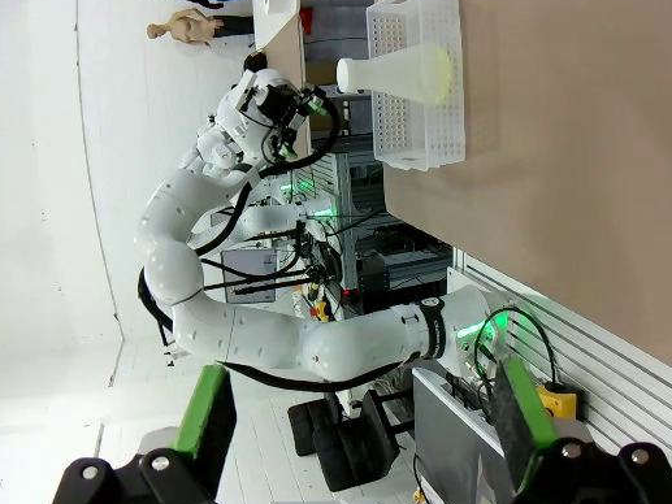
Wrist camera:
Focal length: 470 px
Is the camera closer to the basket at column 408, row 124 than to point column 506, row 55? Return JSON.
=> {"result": false}
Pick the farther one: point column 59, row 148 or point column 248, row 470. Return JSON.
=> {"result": "point column 59, row 148"}
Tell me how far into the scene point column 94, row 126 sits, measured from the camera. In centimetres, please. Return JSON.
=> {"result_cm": 341}
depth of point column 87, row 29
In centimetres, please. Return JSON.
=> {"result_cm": 312}
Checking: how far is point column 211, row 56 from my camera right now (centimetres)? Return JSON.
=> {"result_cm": 352}
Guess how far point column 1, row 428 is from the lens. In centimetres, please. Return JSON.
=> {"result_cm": 297}
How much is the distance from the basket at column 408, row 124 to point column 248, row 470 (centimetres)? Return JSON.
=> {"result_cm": 278}
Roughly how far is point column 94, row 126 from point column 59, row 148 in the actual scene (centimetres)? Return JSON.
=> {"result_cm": 36}
